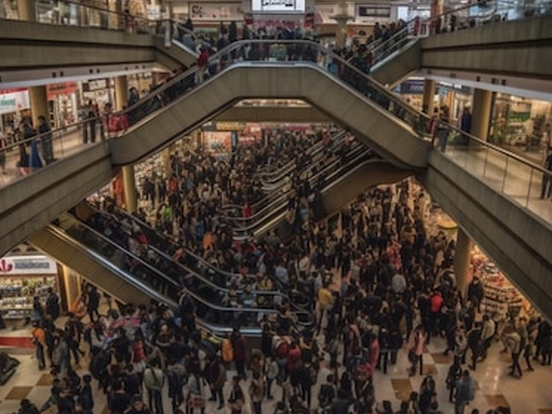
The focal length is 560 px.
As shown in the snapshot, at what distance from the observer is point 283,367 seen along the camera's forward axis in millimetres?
10558

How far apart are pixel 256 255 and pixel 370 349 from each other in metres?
5.24

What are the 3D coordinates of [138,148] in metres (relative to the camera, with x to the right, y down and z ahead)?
(-3.73, -1.58, 15.17)

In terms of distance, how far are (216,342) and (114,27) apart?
11.9 meters

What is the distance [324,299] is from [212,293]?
2904 mm

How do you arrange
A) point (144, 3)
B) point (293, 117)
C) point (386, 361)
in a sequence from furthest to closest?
point (144, 3), point (293, 117), point (386, 361)

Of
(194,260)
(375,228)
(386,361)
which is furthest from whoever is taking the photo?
(375,228)

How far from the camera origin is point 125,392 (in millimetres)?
9481

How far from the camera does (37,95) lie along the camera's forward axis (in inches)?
661

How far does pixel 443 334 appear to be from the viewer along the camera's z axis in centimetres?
1343

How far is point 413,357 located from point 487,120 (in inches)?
303

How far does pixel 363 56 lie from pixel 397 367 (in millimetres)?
9284

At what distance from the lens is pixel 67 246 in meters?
13.8

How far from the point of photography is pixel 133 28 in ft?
68.9

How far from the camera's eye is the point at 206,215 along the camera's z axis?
18652mm

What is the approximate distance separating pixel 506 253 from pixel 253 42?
8.86 metres

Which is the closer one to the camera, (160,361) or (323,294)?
(160,361)

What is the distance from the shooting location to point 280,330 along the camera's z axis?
1176 cm

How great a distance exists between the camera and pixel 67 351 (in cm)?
1152

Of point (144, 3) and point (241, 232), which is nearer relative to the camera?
point (241, 232)

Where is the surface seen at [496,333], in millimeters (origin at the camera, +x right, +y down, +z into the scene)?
(5253, 3019, 13215)

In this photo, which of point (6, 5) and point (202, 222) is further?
point (202, 222)

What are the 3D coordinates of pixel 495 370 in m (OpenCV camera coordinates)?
(4.80, 3.59, 12.14)
